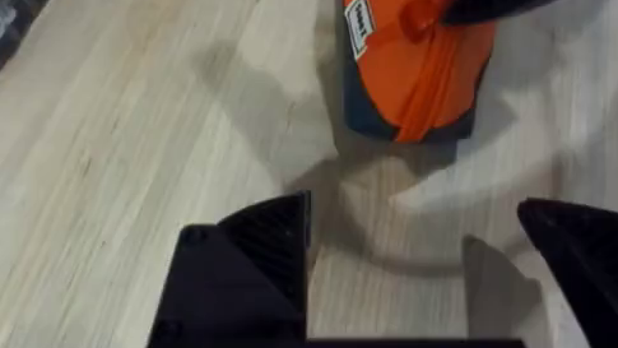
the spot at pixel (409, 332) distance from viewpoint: 246 millimeters
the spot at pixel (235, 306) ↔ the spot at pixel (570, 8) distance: 344 millimeters
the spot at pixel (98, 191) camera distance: 271 millimeters
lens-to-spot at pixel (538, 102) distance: 310 millimeters
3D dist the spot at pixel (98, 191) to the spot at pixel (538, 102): 284 millimeters
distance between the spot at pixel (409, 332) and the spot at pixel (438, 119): 114 millimeters
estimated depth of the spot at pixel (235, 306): 132 millimeters
